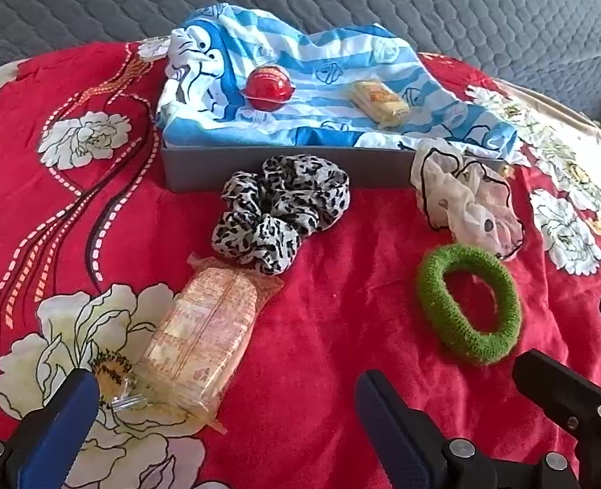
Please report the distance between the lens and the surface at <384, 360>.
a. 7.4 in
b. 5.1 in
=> a
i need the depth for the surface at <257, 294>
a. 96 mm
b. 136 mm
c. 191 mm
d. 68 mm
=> c
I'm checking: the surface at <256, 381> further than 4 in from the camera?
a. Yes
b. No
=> a
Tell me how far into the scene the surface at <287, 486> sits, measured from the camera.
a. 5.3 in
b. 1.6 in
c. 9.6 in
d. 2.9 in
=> a
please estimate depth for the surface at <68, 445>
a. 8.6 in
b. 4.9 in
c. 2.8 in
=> c
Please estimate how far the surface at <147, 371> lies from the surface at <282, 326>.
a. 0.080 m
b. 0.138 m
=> a
